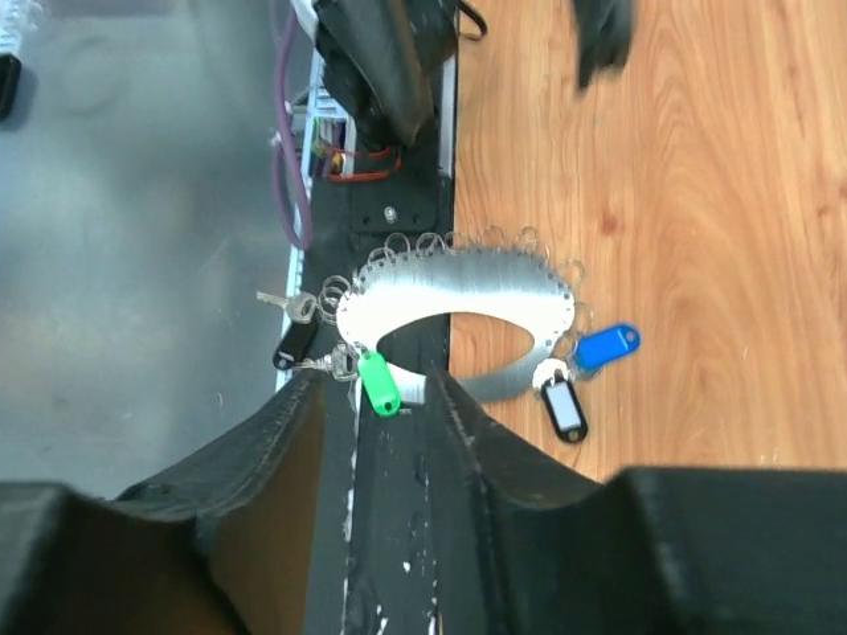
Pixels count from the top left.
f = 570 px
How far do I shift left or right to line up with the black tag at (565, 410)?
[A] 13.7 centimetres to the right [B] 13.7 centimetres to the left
[A] 13.7 centimetres to the right
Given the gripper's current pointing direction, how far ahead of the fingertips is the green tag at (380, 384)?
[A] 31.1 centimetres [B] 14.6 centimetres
[B] 14.6 centimetres
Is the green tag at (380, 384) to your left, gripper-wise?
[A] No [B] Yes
[A] No
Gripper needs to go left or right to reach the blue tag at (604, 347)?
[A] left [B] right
[B] right
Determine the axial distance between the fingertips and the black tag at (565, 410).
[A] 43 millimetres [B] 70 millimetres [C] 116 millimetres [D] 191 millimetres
[C] 116 millimetres
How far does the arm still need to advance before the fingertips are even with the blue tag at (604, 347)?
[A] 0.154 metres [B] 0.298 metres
[A] 0.154 metres
